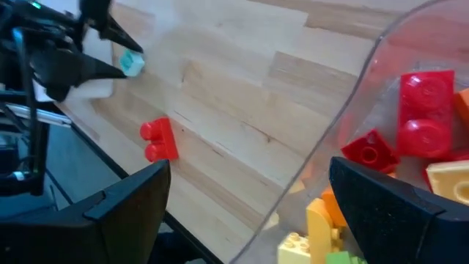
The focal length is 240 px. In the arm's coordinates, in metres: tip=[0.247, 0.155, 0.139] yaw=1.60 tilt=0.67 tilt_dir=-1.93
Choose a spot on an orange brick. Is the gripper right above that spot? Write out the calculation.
Orange brick: at (327, 196)
Going straight down, the gripper lands at: (337, 135)
Error right in the picture ≈ 0.000 m
Error up in the picture ≈ -0.053 m
Picture right, in the arm's axes = (cos(yaw), sin(yaw)) = (cos(1.60), sin(1.60)) = (-0.029, 1.000)
Picture up, in the arm's axes = (-sin(yaw), cos(yaw)) = (-1.000, -0.029)
Move = error right · picture right + error up · picture up = 0.000 · (-0.029, 1.000) + (-0.053) · (-1.000, -0.029) = (0.053, 0.002) m
New position = tip + move = (0.247, 0.155) + (0.053, 0.002) = (0.300, 0.157) m
Length of the move = √(0.053² + 0.002²) = 0.053 m
Lined up (within 0.02 m)? 0.053 ≥ 0.02, so no
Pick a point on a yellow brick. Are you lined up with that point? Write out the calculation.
Yellow brick: at (294, 248)
Going straight down, the gripper lands at: (337, 135)
Error right in the picture ≈ -0.024 m
Error up in the picture ≈ -0.107 m
Picture right, in the arm's axes = (cos(yaw), sin(yaw)) = (cos(1.60), sin(1.60)) = (-0.029, 1.000)
Picture up, in the arm's axes = (-sin(yaw), cos(yaw)) = (-1.000, -0.029)
Move = error right · picture right + error up · picture up = -0.024 · (-0.029, 1.000) + (-0.107) · (-1.000, -0.029) = (0.108, -0.021) m
New position = tip + move = (0.247, 0.155) + (0.108, -0.021) = (0.355, 0.134) m
Length of the move = √(0.108² + (-0.021)²) = 0.110 m
Lined up (within 0.02 m)? 0.110 ≥ 0.02, so no
